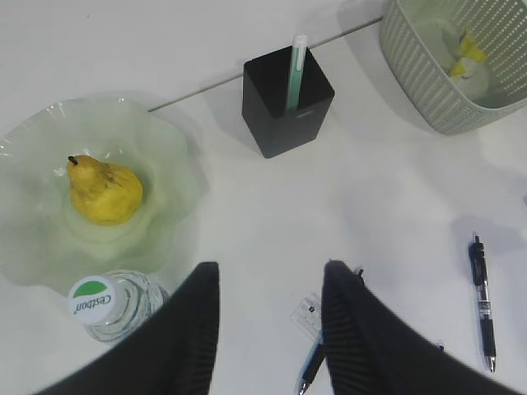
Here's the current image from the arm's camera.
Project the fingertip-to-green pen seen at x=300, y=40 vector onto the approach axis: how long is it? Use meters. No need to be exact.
0.35 m
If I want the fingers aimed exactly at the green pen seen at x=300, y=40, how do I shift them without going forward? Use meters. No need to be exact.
right 0.03 m, up 0.06 m
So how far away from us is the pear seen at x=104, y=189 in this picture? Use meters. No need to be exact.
0.40 m
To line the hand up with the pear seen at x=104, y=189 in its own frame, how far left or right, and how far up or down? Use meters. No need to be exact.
left 0.16 m, down 0.08 m
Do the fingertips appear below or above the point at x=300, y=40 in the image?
below
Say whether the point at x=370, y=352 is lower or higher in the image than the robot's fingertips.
lower
